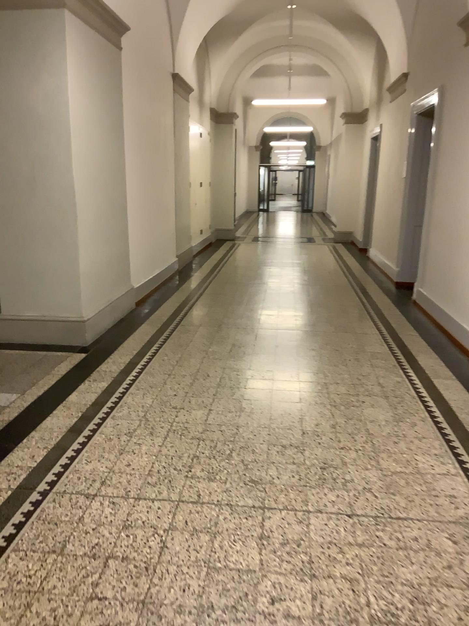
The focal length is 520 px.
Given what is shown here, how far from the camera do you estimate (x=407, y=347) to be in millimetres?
4680

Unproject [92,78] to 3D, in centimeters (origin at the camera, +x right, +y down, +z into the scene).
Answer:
(-127, -205, 470)

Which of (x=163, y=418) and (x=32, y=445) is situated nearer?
(x=32, y=445)

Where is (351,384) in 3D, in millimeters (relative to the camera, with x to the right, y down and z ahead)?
(886, 582, 3916)

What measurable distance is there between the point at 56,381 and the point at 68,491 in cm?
154

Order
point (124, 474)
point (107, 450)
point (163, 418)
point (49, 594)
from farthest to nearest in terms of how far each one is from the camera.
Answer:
point (163, 418), point (107, 450), point (124, 474), point (49, 594)

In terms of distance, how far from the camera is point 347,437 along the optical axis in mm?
3092

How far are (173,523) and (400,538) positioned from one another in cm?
98

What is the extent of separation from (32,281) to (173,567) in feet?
10.7

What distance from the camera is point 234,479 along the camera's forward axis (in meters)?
2.63

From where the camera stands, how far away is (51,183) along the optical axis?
4.41 m

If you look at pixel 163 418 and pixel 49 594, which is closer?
pixel 49 594

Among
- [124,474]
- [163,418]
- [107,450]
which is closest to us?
[124,474]

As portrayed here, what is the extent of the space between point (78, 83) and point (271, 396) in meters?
3.10

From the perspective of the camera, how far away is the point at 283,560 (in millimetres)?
2082

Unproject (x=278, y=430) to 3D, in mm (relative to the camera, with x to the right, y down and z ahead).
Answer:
(272, 752, 3168)

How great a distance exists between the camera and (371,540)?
220cm

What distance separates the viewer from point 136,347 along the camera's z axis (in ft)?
15.4

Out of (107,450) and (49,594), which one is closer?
(49,594)

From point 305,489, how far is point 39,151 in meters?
3.45

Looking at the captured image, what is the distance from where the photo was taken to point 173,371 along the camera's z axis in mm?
4094

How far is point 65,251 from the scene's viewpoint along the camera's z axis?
454 centimetres

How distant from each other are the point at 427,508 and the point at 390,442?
0.64 metres
